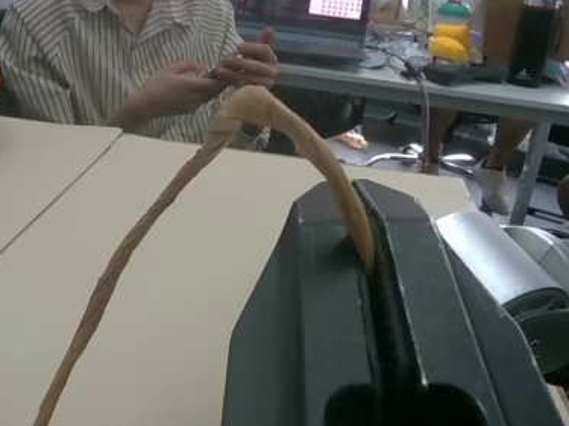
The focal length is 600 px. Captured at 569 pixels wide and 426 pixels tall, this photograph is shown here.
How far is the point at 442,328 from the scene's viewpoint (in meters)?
0.07

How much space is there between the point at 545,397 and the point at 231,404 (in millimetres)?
33

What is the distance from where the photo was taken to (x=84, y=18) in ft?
2.98

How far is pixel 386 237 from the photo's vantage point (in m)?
0.07

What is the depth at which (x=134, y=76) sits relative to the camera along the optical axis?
0.95 meters

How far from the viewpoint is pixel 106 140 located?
792mm

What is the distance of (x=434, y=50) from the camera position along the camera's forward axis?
1.35 meters

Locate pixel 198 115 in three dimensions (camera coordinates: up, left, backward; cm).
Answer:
(16.6, 14.6, -100.2)

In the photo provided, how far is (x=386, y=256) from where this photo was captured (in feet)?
0.24

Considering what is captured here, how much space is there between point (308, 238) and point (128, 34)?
36.86 inches

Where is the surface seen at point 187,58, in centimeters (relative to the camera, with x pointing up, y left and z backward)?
(26.5, 16.5, -99.9)

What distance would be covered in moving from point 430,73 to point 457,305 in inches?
50.67

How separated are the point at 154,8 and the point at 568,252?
84.0cm

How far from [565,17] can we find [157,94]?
0.92 metres

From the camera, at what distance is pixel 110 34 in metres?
0.93

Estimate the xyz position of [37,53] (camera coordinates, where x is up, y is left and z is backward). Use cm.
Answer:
(24.7, 38.3, -90.1)

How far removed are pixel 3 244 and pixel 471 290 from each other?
49.1 centimetres

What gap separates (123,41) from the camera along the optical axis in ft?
3.06
